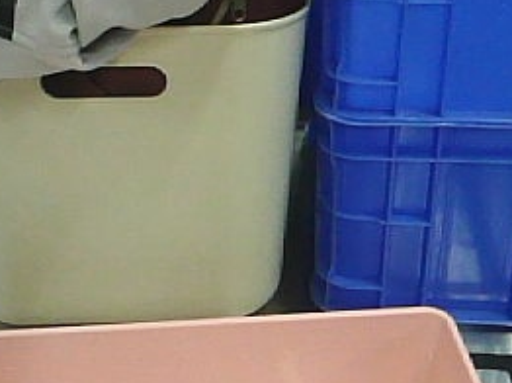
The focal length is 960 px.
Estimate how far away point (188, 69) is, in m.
0.590
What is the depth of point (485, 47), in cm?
59.5
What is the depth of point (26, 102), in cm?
59.3
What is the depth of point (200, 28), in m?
0.581
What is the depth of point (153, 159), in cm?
61.9
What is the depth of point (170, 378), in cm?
54.3
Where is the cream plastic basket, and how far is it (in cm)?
(151, 178), 62.7 cm
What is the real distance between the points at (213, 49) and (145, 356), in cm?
18.6
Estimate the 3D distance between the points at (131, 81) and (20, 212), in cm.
11.7
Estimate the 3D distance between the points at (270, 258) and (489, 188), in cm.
15.7
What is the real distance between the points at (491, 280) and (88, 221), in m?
0.282
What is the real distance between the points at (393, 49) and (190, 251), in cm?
19.2
